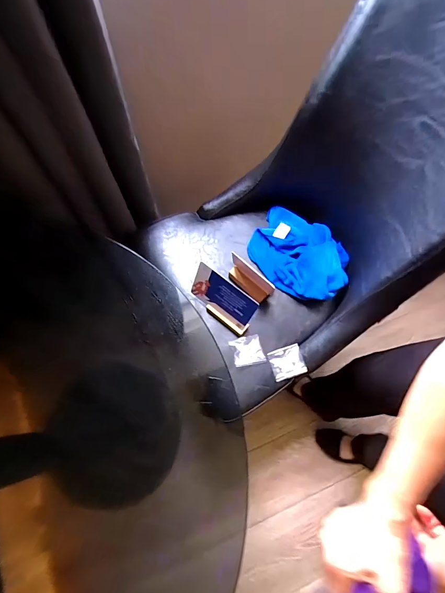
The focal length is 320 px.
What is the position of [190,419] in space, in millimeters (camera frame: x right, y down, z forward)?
(-122, 460, 1201)

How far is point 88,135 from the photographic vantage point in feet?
1.888

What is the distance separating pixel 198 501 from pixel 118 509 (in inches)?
10.31

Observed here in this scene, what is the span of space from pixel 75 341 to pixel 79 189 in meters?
0.612

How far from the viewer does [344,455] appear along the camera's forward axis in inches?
41.02

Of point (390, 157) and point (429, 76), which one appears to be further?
point (390, 157)

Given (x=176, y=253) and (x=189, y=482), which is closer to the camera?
(x=176, y=253)

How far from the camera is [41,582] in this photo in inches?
38.02

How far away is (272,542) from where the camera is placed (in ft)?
3.278

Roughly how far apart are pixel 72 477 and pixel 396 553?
0.978m

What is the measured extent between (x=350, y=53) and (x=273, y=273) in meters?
0.424

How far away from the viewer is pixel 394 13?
1.518 feet

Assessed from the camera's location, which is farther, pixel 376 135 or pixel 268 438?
pixel 268 438

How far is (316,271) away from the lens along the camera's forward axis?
27.86 inches

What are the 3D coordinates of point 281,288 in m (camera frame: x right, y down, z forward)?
(0.140, -0.018, 0.762)

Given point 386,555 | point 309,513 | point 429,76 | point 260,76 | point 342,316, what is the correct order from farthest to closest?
1. point 260,76
2. point 309,513
3. point 342,316
4. point 429,76
5. point 386,555

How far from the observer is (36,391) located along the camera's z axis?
1.037 metres

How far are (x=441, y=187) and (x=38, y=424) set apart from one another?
4.027 ft

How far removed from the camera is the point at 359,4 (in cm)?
48.4

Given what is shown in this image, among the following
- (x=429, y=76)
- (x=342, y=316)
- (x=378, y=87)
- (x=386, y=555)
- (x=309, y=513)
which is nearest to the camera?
(x=386, y=555)

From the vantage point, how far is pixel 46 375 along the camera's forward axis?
105.6cm

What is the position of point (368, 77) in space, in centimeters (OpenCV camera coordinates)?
(24.1, -36.1, 53.0)

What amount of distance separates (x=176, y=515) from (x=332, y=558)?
880mm
